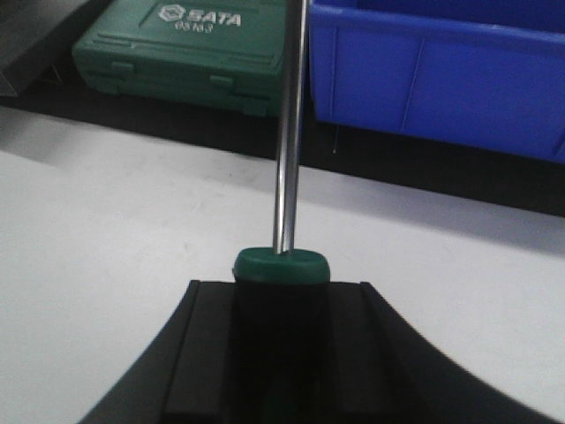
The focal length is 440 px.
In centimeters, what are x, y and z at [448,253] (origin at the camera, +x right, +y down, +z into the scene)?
(20.5, 7.0, 54.1)

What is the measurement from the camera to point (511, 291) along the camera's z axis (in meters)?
0.505

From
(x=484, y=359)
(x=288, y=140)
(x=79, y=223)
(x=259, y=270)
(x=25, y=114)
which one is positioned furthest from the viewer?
(x=25, y=114)

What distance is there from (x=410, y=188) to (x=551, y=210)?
0.175 m

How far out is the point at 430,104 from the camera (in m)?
0.558

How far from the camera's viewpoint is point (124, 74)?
2.185 ft

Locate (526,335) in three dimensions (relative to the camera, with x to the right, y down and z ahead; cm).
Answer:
(26.3, 14.9, 47.2)

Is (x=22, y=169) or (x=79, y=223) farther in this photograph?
(x=22, y=169)

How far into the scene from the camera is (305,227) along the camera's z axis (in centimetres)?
57.6

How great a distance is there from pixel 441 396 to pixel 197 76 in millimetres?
621

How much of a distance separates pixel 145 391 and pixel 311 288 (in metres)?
0.039

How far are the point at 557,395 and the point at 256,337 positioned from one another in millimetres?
468

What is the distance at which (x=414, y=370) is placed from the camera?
0.236 feet

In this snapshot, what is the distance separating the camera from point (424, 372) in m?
0.072

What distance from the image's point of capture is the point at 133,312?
51.0 centimetres

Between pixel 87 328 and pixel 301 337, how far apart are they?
0.476m

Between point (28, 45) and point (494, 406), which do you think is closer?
point (494, 406)

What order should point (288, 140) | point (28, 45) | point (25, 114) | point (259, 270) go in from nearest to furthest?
point (259, 270) < point (288, 140) < point (28, 45) < point (25, 114)

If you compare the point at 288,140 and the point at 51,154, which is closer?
the point at 288,140

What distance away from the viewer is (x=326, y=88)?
59.3 centimetres

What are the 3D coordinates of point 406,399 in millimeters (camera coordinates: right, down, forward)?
(19, 31, 67)

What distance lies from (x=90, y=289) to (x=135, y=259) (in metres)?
0.061

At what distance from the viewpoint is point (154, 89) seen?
674 mm
